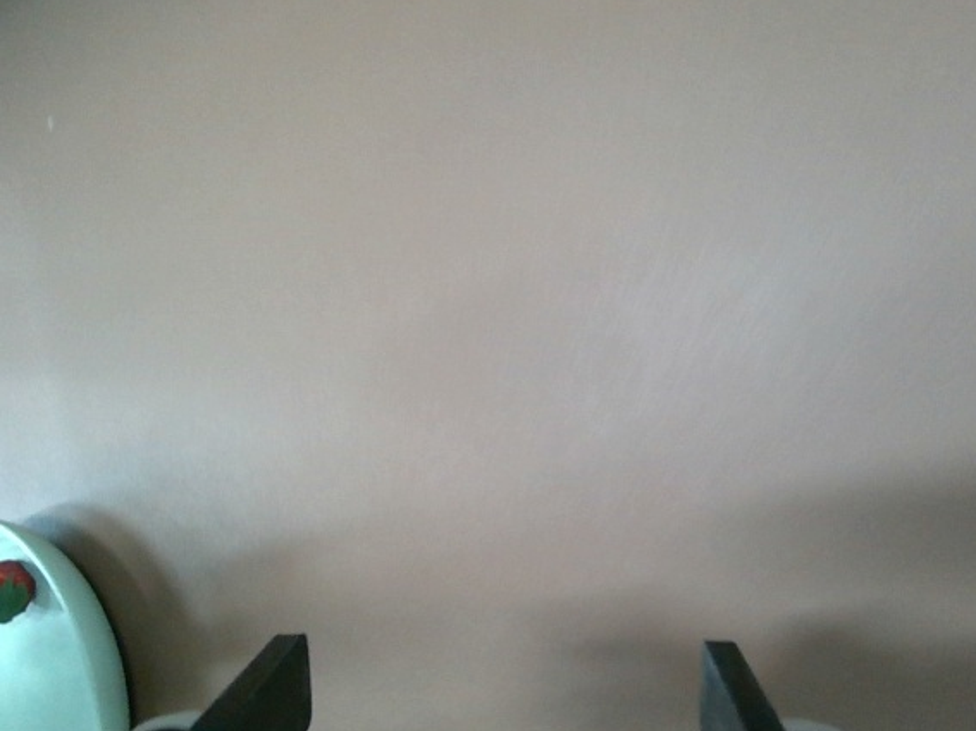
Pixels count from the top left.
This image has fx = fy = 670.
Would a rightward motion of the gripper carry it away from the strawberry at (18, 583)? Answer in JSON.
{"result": true}
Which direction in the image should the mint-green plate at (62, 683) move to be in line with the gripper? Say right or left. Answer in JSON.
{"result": "right"}
